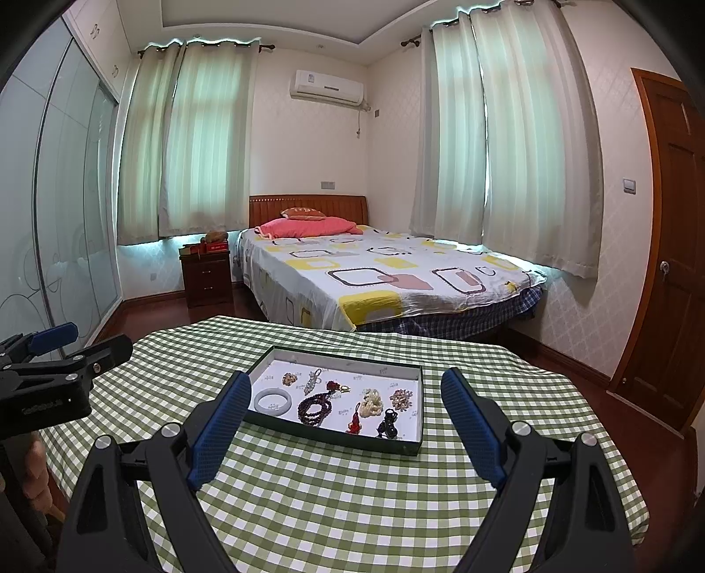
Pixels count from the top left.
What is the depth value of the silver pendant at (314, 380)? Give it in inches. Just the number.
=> 20.7
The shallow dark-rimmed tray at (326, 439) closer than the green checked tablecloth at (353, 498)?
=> No.
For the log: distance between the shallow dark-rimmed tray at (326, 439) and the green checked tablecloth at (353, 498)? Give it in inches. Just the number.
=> 4.2
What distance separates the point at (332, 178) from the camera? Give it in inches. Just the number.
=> 111.1
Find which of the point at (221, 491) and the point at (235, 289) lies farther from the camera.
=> point at (235, 289)
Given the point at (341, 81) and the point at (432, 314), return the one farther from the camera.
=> point at (341, 81)
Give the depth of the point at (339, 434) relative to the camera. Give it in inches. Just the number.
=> 14.0
